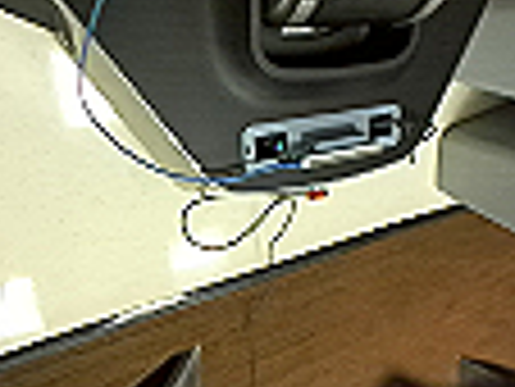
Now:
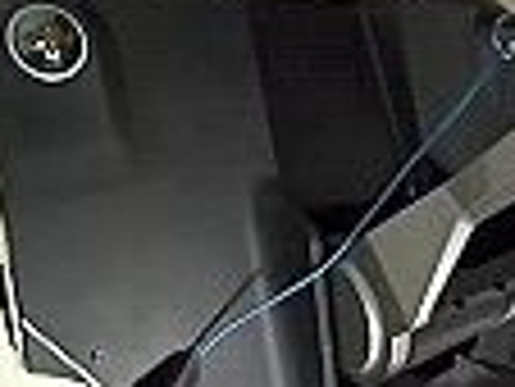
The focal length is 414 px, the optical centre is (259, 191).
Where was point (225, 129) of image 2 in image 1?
out of view
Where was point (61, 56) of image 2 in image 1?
out of view
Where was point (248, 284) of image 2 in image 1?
out of view
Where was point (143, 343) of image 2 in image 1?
out of view
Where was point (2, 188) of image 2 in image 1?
out of view
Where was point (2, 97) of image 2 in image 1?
out of view
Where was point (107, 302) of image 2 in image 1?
out of view
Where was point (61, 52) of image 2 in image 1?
out of view
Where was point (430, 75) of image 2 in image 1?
out of view
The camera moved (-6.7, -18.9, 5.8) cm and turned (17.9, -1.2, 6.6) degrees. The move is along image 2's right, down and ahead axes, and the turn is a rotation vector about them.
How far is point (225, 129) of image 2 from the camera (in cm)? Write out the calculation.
In image 1: out of view, so can't triangulate
Estimated depth ~ 35.5 cm
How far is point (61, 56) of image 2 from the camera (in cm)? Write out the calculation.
In image 1: out of view, so can't triangulate
Estimated depth ~ 30.2 cm
